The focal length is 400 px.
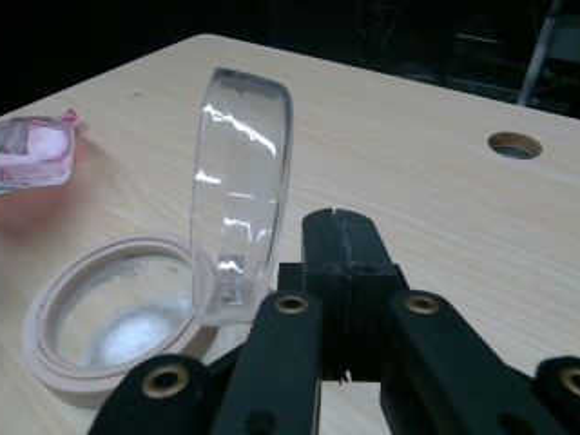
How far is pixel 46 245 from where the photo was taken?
12.98 inches

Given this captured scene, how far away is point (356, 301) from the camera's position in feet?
0.258

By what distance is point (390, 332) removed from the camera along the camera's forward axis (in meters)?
0.071

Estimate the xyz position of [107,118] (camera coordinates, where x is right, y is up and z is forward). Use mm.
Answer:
(-222, 121, 485)

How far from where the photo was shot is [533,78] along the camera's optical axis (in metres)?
1.418

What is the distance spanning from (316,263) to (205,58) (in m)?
0.597

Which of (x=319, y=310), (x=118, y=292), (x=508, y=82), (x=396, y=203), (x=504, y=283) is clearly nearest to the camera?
(x=319, y=310)

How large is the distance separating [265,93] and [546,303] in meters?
0.246

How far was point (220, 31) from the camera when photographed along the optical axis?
155.3 cm

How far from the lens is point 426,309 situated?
0.071 m

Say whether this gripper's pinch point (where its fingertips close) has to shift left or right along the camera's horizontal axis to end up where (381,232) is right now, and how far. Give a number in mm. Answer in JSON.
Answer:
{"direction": "right", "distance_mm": 61}

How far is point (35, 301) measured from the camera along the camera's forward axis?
168 millimetres

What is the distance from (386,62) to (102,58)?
127.2cm

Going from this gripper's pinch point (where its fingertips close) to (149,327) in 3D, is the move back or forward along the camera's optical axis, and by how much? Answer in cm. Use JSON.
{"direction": "forward", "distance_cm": 8.1}

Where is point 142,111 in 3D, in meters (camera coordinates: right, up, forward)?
(-0.183, 0.131, 0.491)

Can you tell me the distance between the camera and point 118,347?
0.184 meters

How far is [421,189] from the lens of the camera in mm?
344

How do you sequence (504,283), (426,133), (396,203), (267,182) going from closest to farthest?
(267,182)
(504,283)
(396,203)
(426,133)

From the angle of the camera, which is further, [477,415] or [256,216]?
[256,216]

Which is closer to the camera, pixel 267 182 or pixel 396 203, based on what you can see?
pixel 267 182

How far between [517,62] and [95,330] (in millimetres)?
2081

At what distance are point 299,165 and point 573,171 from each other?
0.250 meters

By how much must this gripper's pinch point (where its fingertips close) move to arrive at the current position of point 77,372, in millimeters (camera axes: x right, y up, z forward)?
(-89, -50, 33)

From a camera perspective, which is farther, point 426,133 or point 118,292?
point 426,133

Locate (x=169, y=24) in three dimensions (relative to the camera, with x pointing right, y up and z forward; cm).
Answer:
(-44.6, 71.6, 146.4)

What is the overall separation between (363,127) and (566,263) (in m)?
0.232

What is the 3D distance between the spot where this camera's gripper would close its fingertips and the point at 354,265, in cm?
3.0
